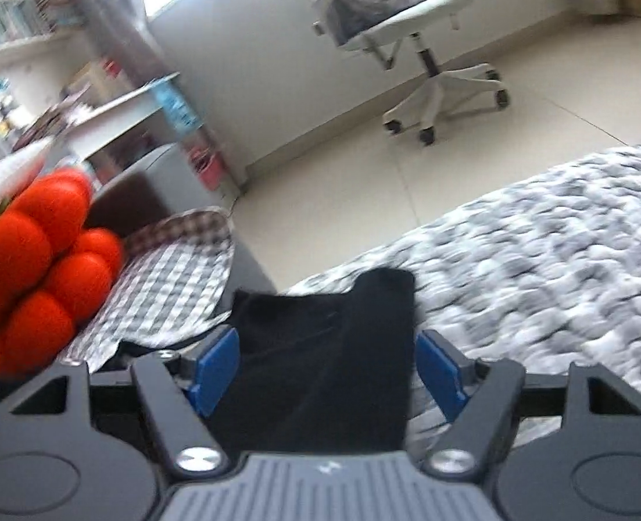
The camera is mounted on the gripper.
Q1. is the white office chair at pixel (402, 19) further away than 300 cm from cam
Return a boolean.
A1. false

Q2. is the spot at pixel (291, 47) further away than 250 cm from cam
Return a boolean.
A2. false

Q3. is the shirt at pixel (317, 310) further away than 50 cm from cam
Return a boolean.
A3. false

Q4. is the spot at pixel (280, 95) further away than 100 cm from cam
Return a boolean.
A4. true

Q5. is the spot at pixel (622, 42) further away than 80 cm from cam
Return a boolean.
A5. true

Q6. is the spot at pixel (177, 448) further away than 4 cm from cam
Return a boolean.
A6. true

